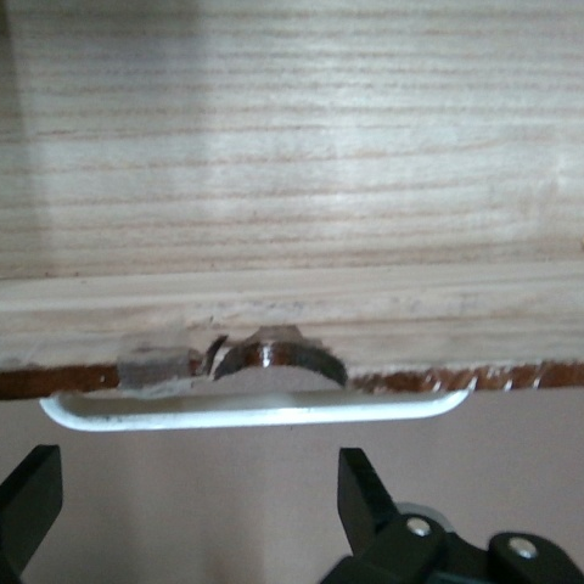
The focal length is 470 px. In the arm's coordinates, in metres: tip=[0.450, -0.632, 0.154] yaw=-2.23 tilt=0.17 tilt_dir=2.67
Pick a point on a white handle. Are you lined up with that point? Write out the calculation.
White handle: at (256, 413)
Going straight down, the gripper lands at: (201, 412)
Offset right in the image ≈ 0.022 m
Offset up in the image ≈ 0.014 m
Image right, in the arm's axes = (cos(yaw), sin(yaw)) = (cos(-2.23), sin(-2.23)) = (-0.612, -0.790)
Image up, in the arm's axes = (-sin(yaw), cos(yaw)) = (0.790, -0.612)
Move = offset right * image right + offset up * image up = 0.022 * (-0.612, -0.790) + 0.014 * (0.790, -0.612) = (-0.002, -0.026) m
Target = tip + move = (0.450, -0.632) + (-0.002, -0.026) = (0.448, -0.658) m
Distance to move = sqrt((-0.002)^2 + (-0.026)^2) = 0.026 m
Lined up (within 0.02 m)? 0.026 >= 0.02, so no
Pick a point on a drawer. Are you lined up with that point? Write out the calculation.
Drawer: at (260, 146)
Going straight down, the gripper lands at: (201, 412)
Offset right in the image ≈ 0.026 m
Offset up in the image ≈ 0.111 m
Image right, in the arm's axes = (cos(yaw), sin(yaw)) = (cos(-2.23), sin(-2.23)) = (-0.612, -0.790)
Image up, in the arm's axes = (-sin(yaw), cos(yaw)) = (0.790, -0.612)
Move = offset right * image right + offset up * image up = 0.026 * (-0.612, -0.790) + 0.111 * (0.790, -0.612) = (0.072, -0.088) m
Target = tip + move = (0.450, -0.632) + (0.072, -0.088) = (0.522, -0.720) m
Distance to move = sqrt(0.072^2 + (-0.088)^2) = 0.114 m
Lined up (within 0.02 m)? 0.114 >= 0.02, so no
